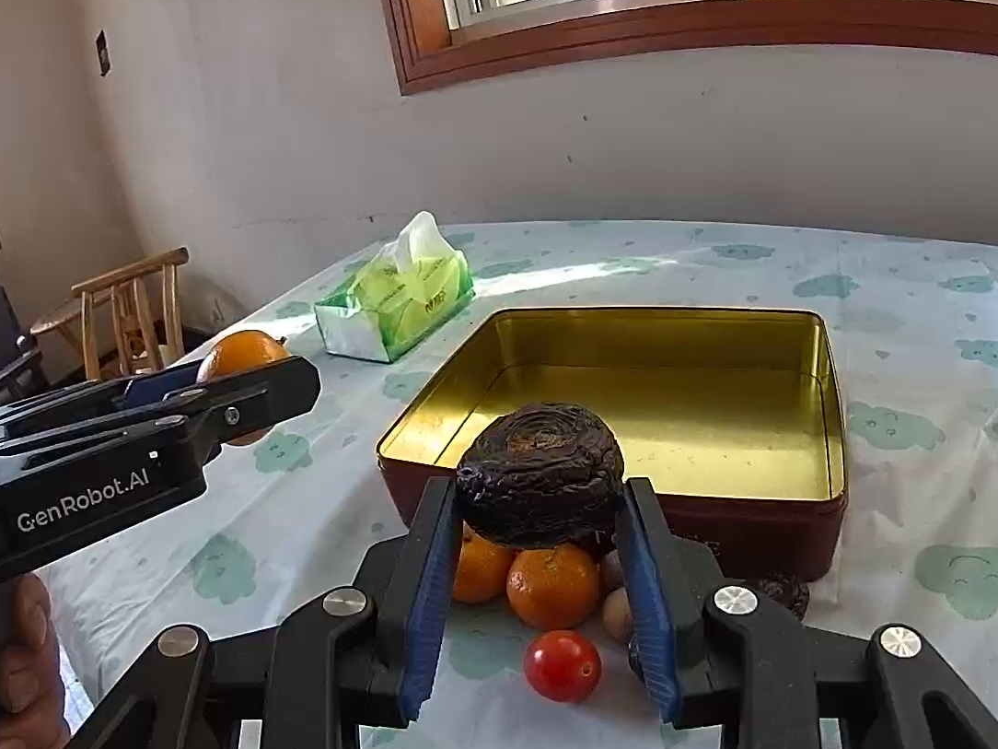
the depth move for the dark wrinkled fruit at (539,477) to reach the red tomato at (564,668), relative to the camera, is farther
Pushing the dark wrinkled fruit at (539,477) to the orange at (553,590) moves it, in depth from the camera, farther
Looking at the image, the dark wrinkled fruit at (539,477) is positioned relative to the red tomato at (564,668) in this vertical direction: up.
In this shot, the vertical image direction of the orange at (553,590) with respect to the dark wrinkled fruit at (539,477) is down.
